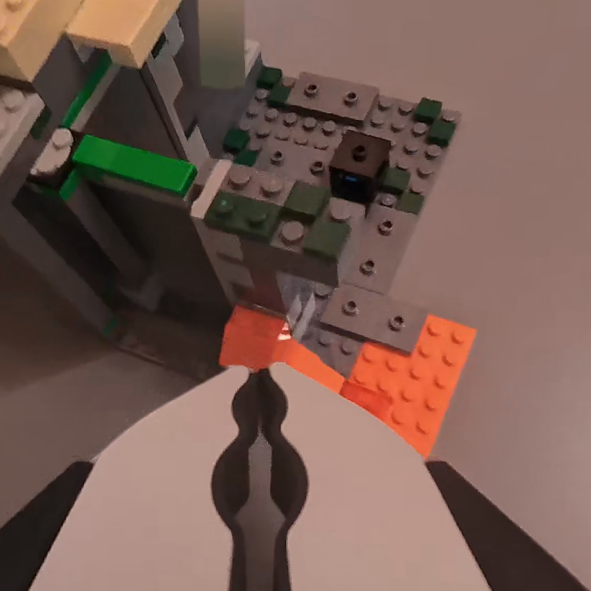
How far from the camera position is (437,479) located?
0.292 feet

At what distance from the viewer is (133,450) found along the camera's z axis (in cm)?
9.3

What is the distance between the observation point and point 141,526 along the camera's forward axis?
7.6 cm

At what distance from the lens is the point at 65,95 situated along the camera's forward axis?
0.152m

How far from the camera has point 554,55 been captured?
0.242 meters

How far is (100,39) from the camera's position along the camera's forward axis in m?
0.144

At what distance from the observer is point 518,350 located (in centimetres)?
18.6

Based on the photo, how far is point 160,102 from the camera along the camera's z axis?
0.186 m

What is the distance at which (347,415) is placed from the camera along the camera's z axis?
0.105 metres
